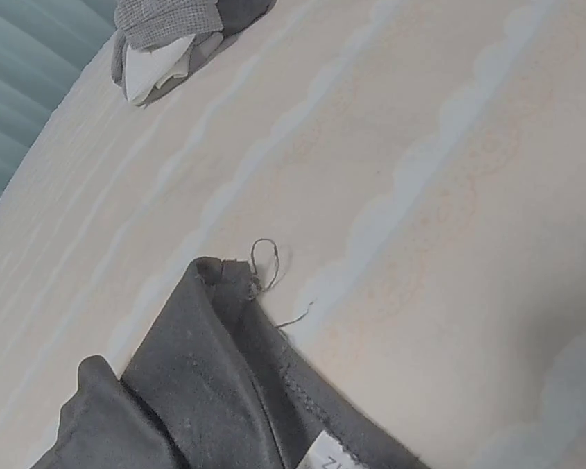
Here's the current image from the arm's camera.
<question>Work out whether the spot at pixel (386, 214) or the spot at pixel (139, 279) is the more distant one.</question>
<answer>It's the spot at pixel (139, 279).</answer>
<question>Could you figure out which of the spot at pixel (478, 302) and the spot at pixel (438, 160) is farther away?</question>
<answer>The spot at pixel (438, 160), by depth.</answer>
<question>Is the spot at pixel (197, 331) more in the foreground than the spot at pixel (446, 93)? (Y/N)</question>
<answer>Y</answer>
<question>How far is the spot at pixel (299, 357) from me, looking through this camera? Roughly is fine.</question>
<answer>Looks like 11 centimeters.</answer>
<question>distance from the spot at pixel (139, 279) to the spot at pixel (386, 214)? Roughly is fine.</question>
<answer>That's roughly 13 centimeters.</answer>
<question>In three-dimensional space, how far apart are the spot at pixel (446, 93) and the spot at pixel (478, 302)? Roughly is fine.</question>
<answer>It comes to 9 centimeters.</answer>
